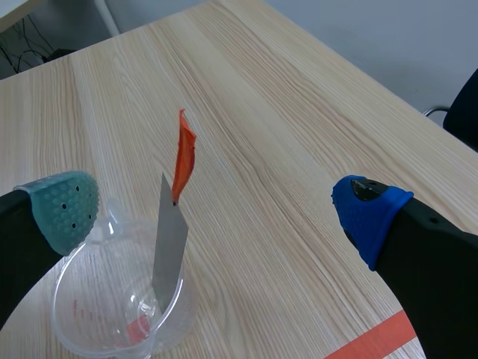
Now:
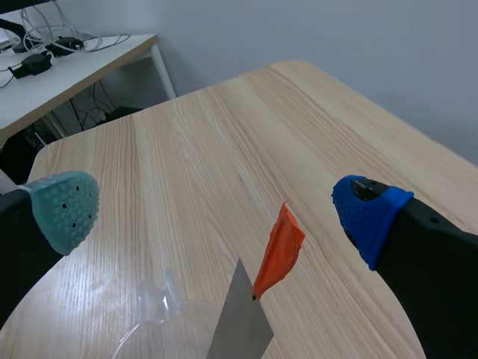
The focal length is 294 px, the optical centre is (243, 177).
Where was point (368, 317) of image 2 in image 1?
[295, 228]
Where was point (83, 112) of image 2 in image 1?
[15, 56]
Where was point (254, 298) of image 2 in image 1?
[174, 204]
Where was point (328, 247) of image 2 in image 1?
[264, 173]
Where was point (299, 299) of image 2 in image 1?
[237, 219]
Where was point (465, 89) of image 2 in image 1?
[407, 24]
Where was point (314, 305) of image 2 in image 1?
[250, 222]
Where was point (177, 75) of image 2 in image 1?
[119, 11]
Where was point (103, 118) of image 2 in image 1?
[40, 62]
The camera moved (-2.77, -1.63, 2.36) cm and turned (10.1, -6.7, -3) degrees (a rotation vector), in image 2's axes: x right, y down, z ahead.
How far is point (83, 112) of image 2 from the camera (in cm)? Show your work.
Match in image 1: (15, 56)
Lens distortion: small
Without the rotation = (15, 56) rotated by (-10.1, 6.7, 3) degrees = (80, 110)
Disparity in x = 80 - 83 = -3 px, too small to triangulate
Depth ≈ 126.6 cm
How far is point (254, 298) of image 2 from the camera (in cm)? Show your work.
Match in image 1: (174, 204)
Lens distortion: small
Without the rotation = (174, 204) rotated by (-10.1, 6.7, 3) degrees = (205, 254)
Disparity in x = 205 - 254 = -49 px
Pixels from centre = 205 - 243 = -38 px
Depth = (focal length × move right - pixels from centre × move ahead) / disparity = (294 × (-2.77) - (-38) × 2.36) / (-49) = (-814.38 - (-89.68)) / (-49) = -724.7 / (-49) = 14.8 cm
